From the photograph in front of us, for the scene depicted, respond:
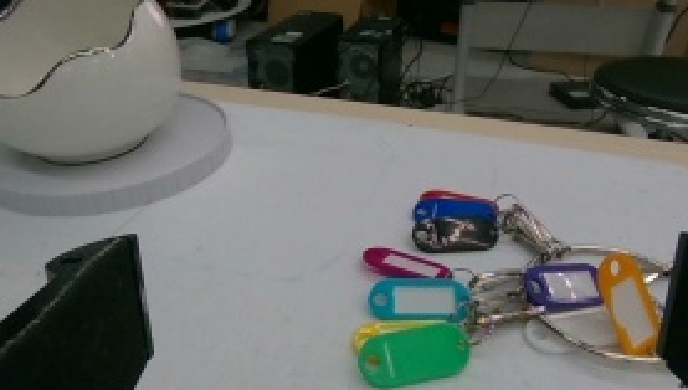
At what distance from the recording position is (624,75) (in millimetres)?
1019

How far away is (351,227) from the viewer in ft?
1.011

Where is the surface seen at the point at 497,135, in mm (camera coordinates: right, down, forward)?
(122, -47, 431)

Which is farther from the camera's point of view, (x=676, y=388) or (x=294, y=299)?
(x=294, y=299)

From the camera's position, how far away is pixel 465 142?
0.400 meters

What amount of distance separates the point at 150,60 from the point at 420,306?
21.3 centimetres

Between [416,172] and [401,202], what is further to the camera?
[416,172]

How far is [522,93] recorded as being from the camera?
222.9 cm

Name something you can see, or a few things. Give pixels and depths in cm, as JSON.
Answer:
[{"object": "key tags", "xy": [430, 301], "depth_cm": 24.7}, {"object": "bowl", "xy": [60, 68], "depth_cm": 29.2}]

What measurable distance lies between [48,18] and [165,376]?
11.15 inches

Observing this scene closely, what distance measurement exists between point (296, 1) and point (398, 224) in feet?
7.514

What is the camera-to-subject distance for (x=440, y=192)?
333mm

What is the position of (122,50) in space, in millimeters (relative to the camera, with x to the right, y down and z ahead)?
(-124, -80, 308)

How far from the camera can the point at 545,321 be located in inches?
9.31

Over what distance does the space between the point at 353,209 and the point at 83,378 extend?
259 mm

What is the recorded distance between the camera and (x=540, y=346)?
0.755ft

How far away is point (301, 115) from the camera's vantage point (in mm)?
448
